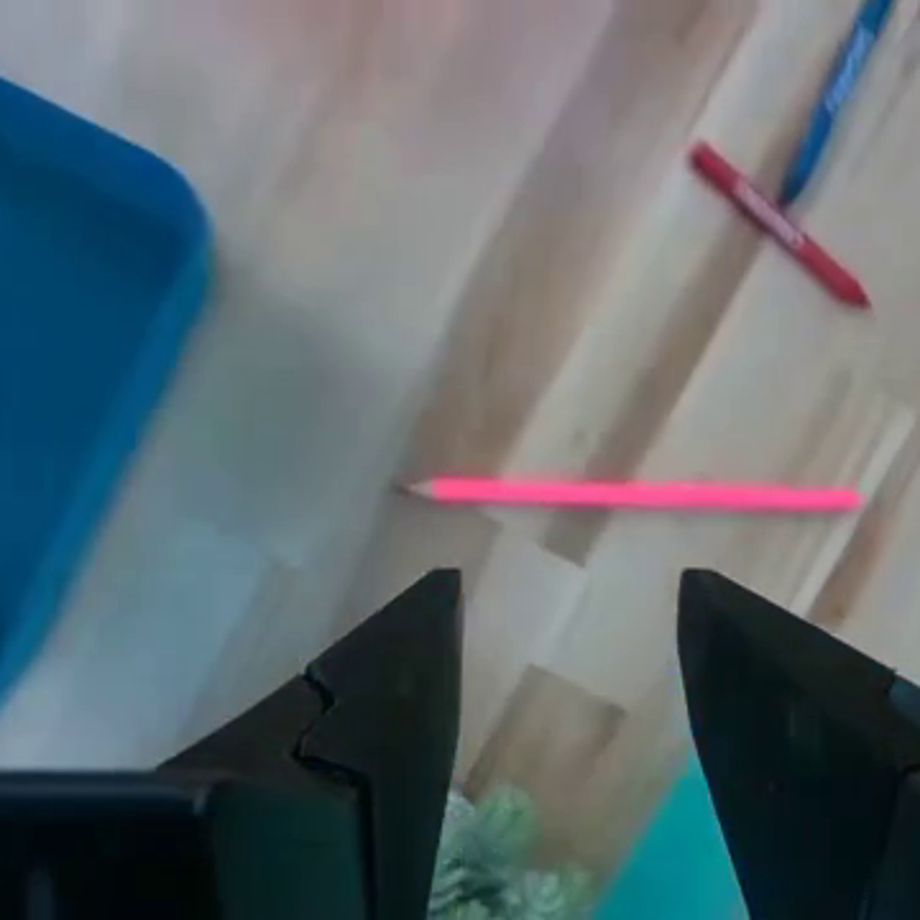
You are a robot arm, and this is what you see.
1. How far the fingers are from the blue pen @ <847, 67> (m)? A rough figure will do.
0.27 m
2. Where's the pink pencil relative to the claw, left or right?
left
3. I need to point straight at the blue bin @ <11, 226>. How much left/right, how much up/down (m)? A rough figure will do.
left by 0.17 m, up by 0.04 m
